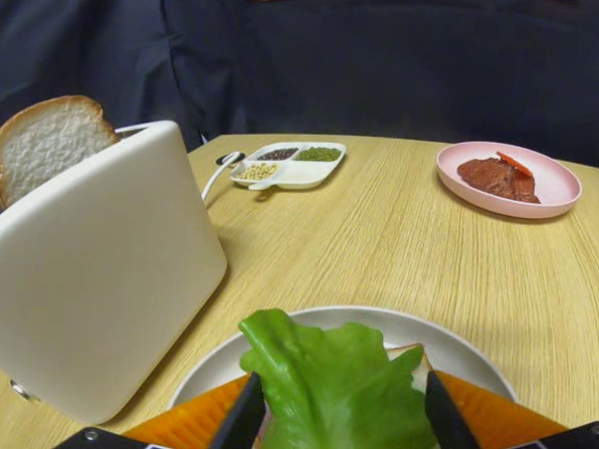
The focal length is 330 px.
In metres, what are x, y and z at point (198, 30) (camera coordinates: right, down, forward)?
(-0.318, -0.650, 0.771)

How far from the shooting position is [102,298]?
16.7 centimetres

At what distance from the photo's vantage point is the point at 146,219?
0.648 ft

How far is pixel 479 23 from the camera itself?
17.25 inches

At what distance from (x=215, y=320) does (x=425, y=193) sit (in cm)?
30.6

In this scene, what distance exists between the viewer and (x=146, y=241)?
0.199 meters

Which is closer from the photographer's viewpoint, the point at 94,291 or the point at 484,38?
the point at 94,291

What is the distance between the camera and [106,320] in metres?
0.168

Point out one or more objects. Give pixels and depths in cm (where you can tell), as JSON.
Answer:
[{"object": "cream toaster", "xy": [85, 273], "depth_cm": 15.6}, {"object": "round white plate", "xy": [196, 378], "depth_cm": 16.7}, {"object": "tan bread slice", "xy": [48, 142]}, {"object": "green leafy lettuce", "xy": [339, 434], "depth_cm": 11.1}]

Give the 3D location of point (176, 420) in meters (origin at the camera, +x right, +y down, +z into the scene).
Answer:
(-0.048, 0.079, 0.093)

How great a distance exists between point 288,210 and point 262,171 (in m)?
0.118

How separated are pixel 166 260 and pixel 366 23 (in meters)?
0.659

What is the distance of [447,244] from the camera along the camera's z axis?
30.4 cm

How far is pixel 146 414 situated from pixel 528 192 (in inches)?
18.57

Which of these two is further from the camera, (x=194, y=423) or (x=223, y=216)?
(x=223, y=216)

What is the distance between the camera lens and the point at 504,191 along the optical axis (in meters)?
0.331

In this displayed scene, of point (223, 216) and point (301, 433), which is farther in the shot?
point (223, 216)

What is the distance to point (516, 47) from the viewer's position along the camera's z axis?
430 mm
